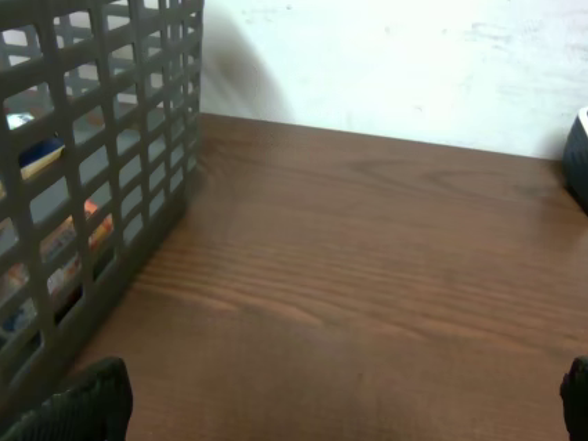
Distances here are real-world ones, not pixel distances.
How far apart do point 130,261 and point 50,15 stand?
0.19m

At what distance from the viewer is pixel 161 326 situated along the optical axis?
31.3 centimetres

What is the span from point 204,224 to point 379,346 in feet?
0.64

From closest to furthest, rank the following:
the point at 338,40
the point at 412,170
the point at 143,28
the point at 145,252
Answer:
the point at 143,28, the point at 145,252, the point at 412,170, the point at 338,40

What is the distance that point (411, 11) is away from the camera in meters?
0.52

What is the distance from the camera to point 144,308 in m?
0.33

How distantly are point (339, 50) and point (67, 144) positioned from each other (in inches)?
16.18

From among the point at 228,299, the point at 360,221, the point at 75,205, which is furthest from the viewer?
the point at 360,221

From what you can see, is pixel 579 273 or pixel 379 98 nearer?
pixel 579 273

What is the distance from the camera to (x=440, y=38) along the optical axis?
20.63 inches

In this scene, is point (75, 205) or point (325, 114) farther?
point (325, 114)

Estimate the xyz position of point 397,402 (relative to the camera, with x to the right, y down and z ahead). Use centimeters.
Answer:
(6.3, 11.1, 26.5)

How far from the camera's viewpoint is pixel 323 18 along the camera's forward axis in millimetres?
543

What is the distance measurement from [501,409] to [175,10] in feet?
1.12

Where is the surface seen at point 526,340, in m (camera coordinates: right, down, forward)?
(0.168, 0.087, 0.307)

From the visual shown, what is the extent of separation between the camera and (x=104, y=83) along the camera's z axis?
0.25 m

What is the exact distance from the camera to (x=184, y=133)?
395 millimetres

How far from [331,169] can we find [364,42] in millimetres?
170

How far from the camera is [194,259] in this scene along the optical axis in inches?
14.68

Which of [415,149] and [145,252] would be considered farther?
[415,149]

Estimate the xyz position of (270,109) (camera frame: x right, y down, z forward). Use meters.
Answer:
(-0.030, -0.150, 0.620)

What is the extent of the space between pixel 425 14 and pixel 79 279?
46.3 cm

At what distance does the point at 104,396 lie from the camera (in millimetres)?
92
